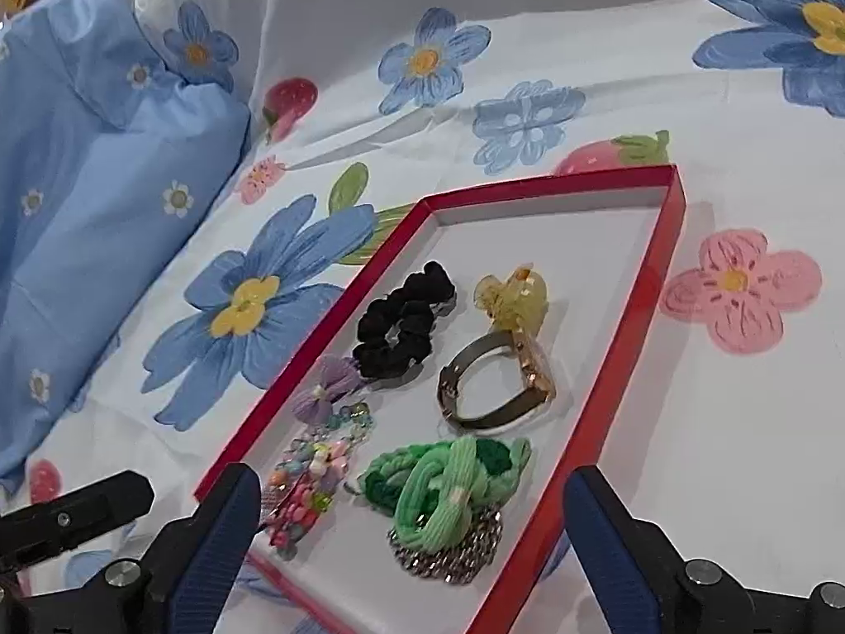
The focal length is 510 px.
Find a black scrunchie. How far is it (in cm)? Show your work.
Pixel: (394, 330)
Edges: (355, 360), (454, 292)
Size in the image = √((454 − 355)² + (360 − 292)²) = 120 px
Physical size ≈ 7.6 cm
Depth = focal length × physical size ÷ size in the image = 510 × 7.6 ÷ 120 = 32.3 cm
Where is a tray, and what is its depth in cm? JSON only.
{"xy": [600, 232], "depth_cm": 29.0}
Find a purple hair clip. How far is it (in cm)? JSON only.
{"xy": [339, 378], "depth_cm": 30.0}
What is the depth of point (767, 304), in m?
0.19
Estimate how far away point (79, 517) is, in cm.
14.7
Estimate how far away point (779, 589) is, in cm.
11.9
